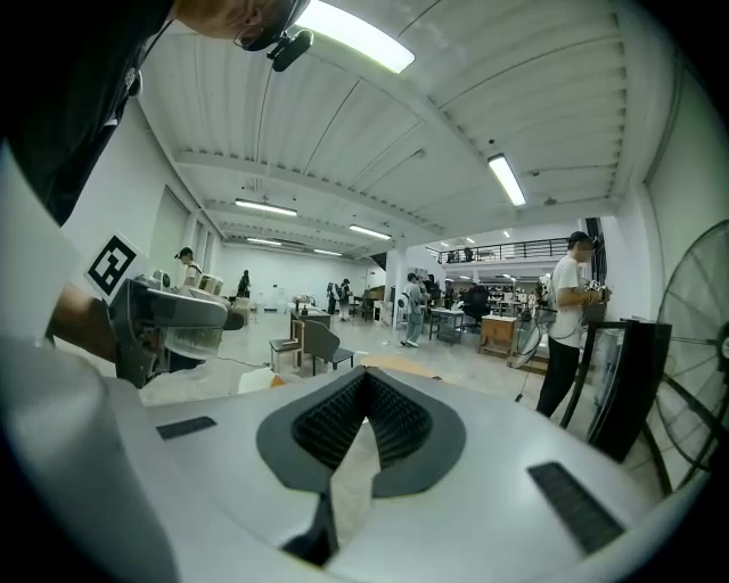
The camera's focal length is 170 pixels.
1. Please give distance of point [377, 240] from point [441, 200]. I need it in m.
Approx. 2.489 m.
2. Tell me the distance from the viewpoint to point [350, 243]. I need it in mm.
Approx. 5311 mm.
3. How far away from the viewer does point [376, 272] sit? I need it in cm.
Approx. 559.6 cm.
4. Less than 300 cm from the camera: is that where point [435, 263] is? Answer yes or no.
No.
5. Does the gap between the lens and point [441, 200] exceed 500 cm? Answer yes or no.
No.
